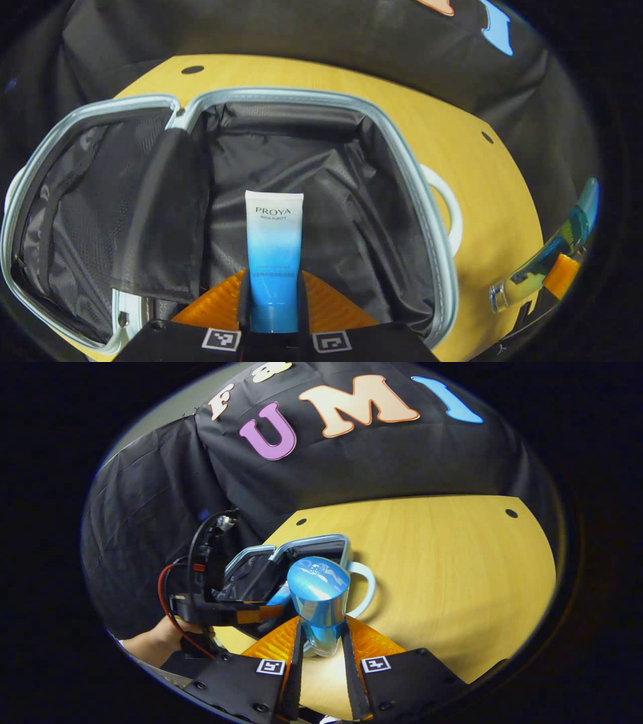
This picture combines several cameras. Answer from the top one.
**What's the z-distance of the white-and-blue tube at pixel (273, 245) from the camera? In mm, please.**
122mm

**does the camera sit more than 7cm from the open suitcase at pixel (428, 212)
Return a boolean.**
True

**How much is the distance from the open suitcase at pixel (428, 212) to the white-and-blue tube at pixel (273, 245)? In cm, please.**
12.9cm

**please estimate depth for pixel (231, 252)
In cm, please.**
16.5cm

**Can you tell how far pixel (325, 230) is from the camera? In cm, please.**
20.1cm

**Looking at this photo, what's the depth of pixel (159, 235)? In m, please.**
0.112m

